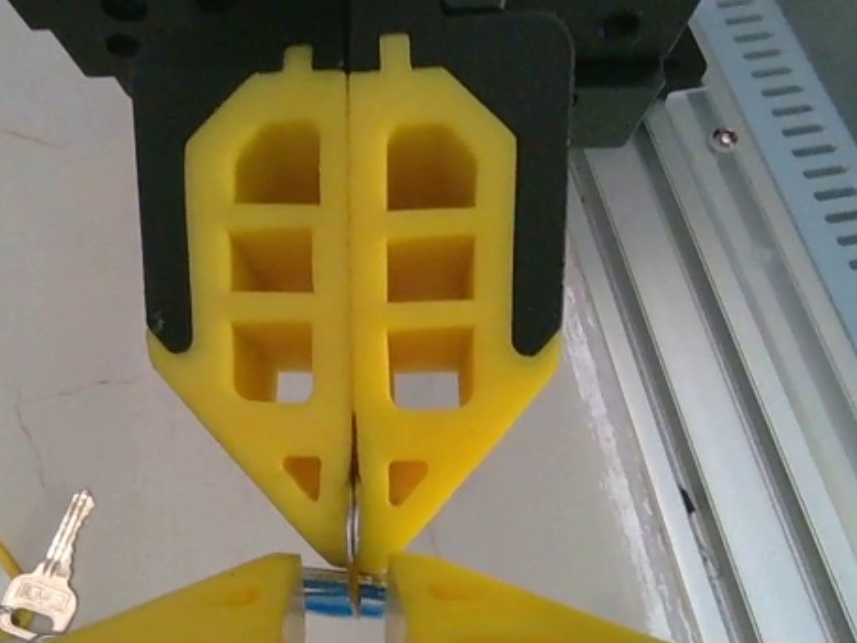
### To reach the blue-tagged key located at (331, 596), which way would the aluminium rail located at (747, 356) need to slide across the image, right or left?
left

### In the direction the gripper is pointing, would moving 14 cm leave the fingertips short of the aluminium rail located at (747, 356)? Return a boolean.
true

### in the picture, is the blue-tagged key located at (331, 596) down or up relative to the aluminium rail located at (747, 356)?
down

